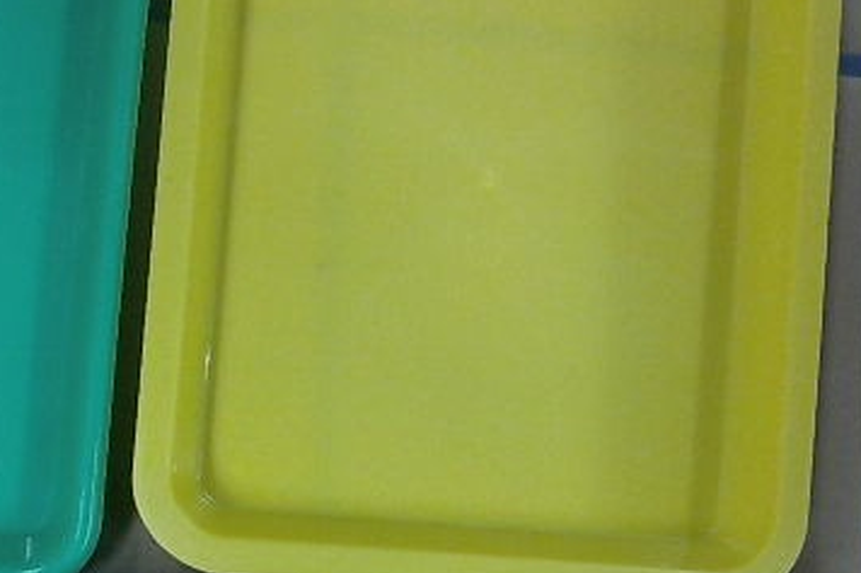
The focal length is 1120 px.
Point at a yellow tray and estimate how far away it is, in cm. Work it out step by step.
Pixel: (489, 204)
Edge pixels: (154, 185), (825, 227)
Size in pixels = √((825 - 154)² + (227 - 185)²) = 672 px
Real size ≈ 26.3 cm
Distance = focal length × real size / size in pixels = 1120 × 26.3 / 672 = 43.8 cm
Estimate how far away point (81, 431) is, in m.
0.422
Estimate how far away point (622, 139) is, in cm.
46.7
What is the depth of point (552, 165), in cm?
46.3
